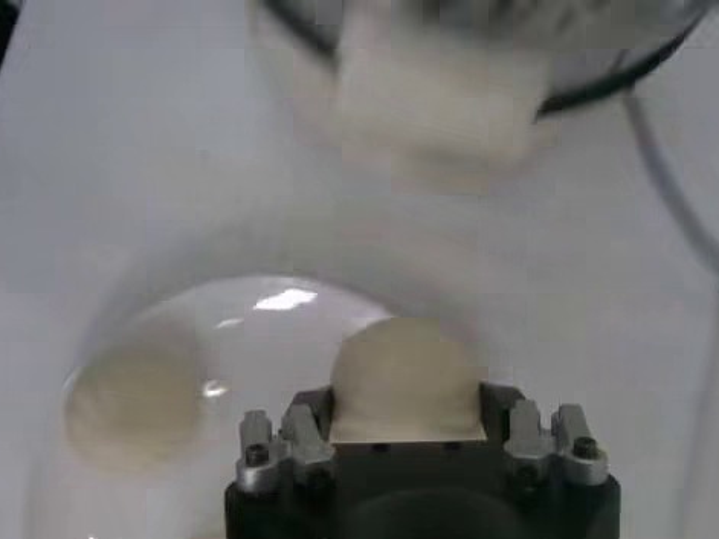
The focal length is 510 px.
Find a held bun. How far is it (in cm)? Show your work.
Location: (406, 379)
Edges: (332, 381), (478, 378)
Size in the image = sqrt((478 - 332)^2 + (381 - 378)^2) = 146 px
Actual size: about 6.8 cm
Distance = focal length * actual size / size in the image = 510 * 6.8 / 146 = 23.8 cm
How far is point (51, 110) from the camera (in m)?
0.359
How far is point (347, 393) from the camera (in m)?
0.228
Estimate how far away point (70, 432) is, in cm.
30.4
